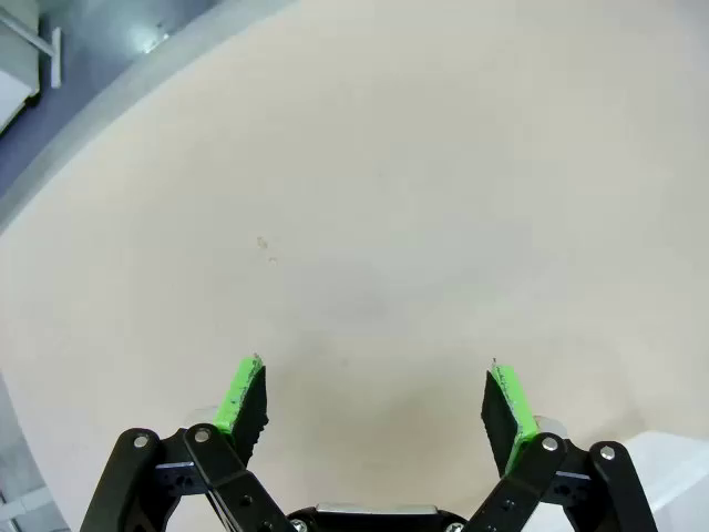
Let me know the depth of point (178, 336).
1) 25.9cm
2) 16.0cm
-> 1
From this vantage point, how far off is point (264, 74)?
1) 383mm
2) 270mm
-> 2
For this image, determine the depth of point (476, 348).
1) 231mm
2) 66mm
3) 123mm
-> 1
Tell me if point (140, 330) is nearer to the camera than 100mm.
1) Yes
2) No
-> 2
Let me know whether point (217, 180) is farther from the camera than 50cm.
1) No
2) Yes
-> 1
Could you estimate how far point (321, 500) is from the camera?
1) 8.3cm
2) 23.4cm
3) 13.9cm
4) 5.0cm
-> 2
